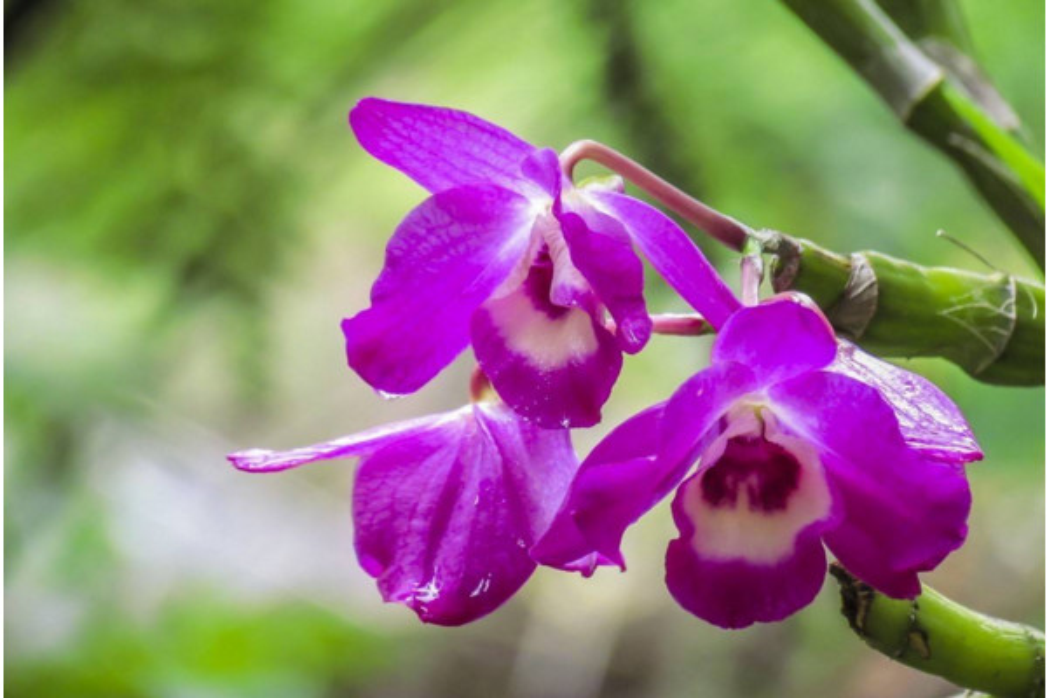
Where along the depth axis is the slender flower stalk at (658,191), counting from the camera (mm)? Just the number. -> 230
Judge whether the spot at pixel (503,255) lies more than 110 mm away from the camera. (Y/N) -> Y
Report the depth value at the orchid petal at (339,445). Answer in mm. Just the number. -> 247
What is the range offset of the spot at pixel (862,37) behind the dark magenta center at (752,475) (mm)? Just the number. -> 67
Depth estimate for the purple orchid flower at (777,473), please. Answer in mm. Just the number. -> 233
